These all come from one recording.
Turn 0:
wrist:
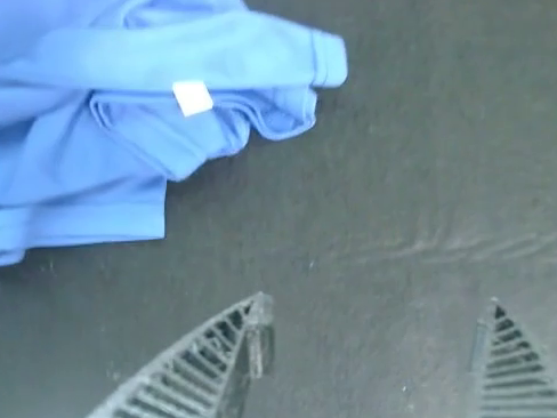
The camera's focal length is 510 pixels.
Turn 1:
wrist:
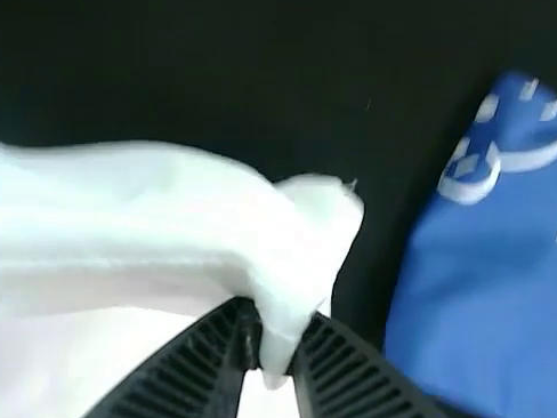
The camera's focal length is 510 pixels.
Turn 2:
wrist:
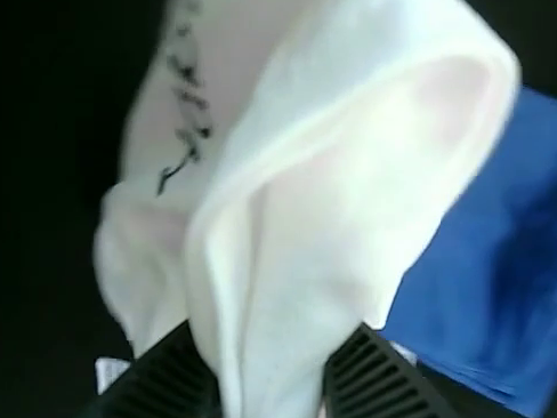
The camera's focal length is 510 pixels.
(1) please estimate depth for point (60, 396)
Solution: 253mm
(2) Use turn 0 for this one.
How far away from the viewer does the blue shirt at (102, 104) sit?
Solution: 245mm
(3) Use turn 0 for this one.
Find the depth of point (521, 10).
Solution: 277mm
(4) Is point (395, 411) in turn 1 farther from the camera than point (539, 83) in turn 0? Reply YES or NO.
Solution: NO
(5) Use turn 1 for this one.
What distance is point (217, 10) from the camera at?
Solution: 265mm
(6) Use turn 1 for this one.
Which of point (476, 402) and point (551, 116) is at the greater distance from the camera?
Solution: Point (551, 116)
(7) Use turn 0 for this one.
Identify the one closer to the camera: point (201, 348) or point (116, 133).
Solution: Point (201, 348)
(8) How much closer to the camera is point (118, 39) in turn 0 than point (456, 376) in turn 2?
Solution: 35mm
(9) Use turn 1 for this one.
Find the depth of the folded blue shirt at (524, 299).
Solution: 223mm
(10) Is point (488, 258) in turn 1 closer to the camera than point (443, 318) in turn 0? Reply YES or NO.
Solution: YES
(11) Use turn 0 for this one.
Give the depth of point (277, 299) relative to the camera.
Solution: 266mm
